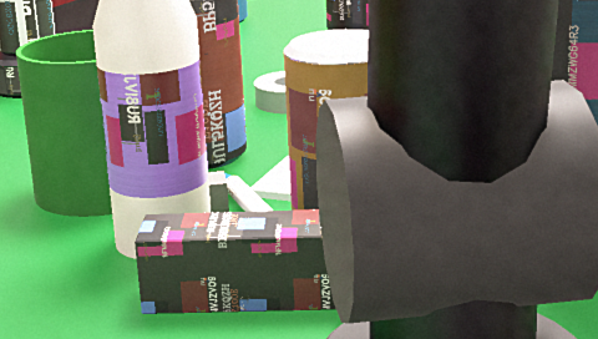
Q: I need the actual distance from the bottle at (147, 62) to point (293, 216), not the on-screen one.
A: 11.9 cm
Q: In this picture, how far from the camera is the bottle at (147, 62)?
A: 63.8 cm
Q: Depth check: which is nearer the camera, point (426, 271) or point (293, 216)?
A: point (426, 271)
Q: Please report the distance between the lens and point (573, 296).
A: 45.4 cm
